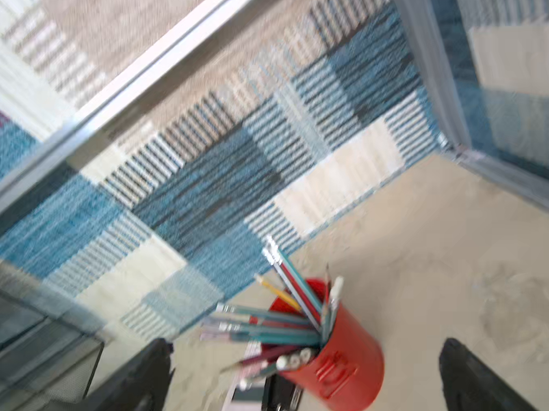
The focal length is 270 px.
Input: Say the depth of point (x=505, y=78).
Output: 327 millimeters
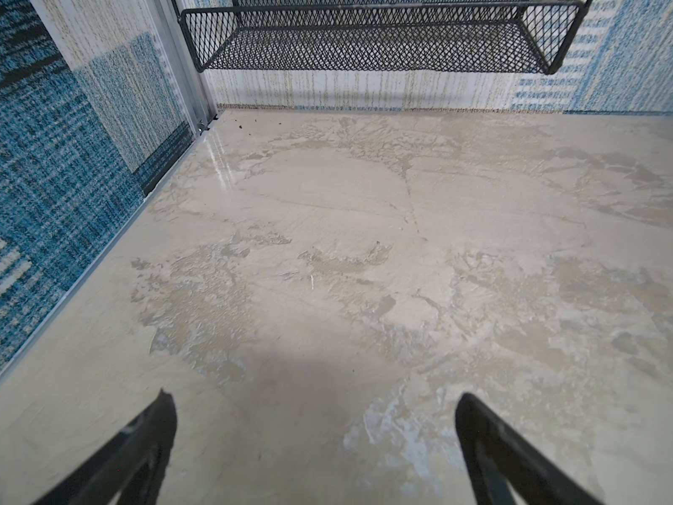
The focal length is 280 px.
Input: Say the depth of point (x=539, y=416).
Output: 161 millimeters
